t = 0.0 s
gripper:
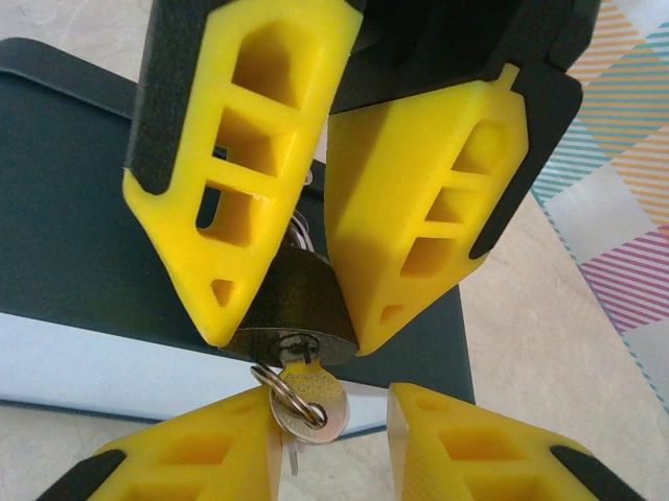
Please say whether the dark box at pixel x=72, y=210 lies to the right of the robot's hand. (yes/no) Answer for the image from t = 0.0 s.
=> No
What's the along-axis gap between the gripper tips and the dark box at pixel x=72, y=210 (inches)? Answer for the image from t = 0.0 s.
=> ~1.5 inches
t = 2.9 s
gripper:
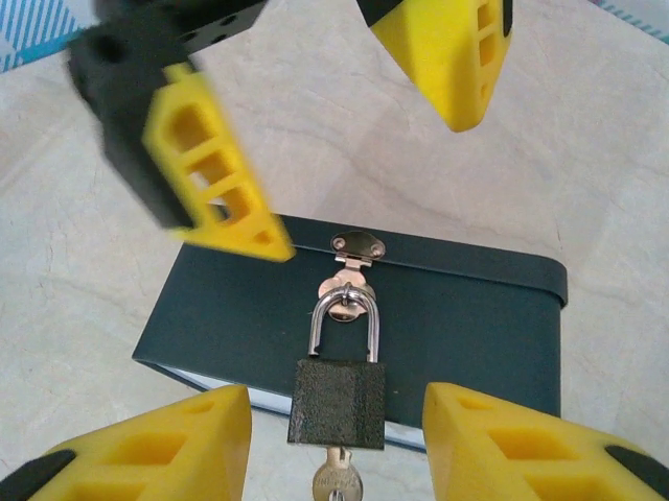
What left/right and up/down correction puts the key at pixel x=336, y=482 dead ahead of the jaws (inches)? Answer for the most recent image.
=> 0.0 inches right; 1.8 inches down
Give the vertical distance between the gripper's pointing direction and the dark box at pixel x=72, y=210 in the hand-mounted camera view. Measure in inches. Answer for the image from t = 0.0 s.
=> 1.3 inches up
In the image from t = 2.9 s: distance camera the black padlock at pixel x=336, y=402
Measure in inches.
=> ~5.3 inches
